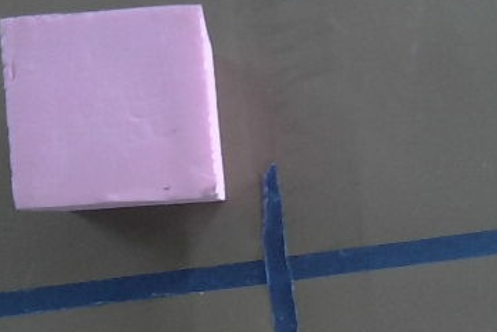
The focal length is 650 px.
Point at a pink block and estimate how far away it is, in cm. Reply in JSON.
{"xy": [111, 109], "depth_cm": 19.6}
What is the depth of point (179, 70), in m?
0.20
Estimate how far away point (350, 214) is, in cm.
25.4
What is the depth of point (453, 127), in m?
0.26
